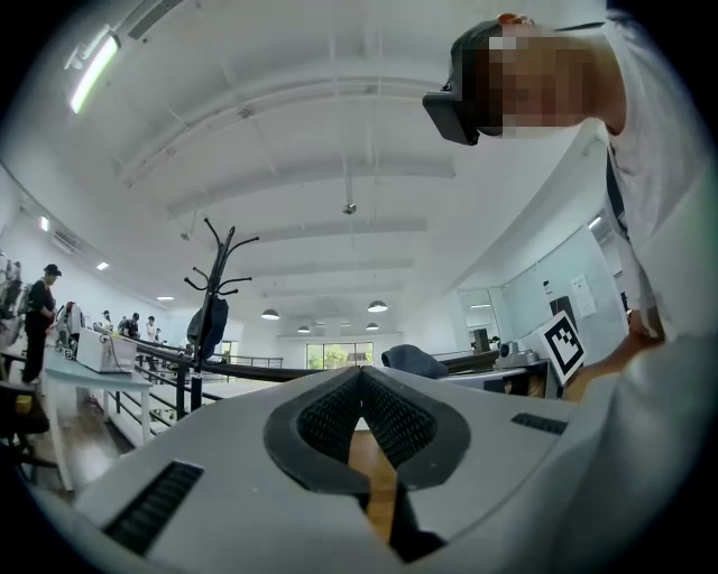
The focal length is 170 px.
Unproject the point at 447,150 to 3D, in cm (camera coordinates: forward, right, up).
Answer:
(218.3, 146.7, 227.1)

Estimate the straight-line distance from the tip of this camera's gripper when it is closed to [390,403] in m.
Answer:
0.035

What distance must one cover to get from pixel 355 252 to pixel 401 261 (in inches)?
58.80

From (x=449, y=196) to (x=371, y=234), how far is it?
6.385 feet

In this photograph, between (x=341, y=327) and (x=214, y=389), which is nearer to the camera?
(x=214, y=389)

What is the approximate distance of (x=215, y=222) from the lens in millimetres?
3092

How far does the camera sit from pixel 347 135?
79.35 inches

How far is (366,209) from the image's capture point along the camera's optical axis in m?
3.410

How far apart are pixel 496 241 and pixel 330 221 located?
127.35 inches

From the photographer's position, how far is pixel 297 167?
2436mm

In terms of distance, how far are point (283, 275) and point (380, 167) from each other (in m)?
4.009

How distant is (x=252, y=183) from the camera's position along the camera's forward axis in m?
2.543

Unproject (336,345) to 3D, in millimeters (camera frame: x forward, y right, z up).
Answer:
(7082, -973, -2537)

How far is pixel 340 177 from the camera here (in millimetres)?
2550

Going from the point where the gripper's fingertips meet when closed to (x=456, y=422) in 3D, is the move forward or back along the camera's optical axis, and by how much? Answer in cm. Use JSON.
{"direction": "back", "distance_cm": 6.1}

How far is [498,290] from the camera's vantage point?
3984mm

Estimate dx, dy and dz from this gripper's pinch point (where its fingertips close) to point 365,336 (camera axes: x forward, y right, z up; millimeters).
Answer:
(6997, 274, -2079)

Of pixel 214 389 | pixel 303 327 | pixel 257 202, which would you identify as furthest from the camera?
pixel 303 327

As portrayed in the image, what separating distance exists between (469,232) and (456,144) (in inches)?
60.46

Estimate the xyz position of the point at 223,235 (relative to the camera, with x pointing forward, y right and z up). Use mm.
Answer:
(3533, -3389, 1294)

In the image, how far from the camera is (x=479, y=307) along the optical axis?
155.73 inches

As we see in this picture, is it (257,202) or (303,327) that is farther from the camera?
(303,327)

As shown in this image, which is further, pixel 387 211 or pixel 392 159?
pixel 387 211

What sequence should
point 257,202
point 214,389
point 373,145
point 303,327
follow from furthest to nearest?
point 303,327 → point 214,389 → point 257,202 → point 373,145

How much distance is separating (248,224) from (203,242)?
1.469 m

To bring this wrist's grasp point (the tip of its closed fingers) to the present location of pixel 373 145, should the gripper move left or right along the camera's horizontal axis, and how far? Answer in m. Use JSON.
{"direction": "right", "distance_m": 0.216}

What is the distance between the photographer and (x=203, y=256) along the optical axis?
3575mm
